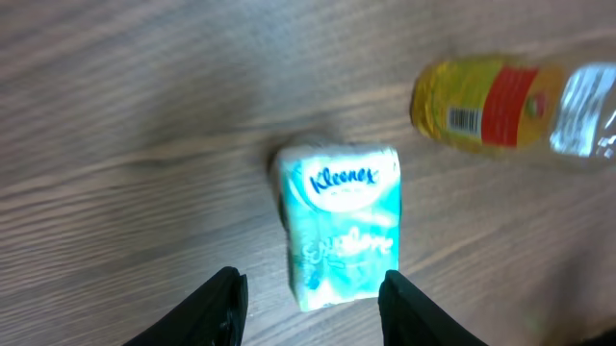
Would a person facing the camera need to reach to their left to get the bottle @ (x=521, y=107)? Yes.
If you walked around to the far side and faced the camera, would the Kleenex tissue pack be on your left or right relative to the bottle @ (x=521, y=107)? Right.
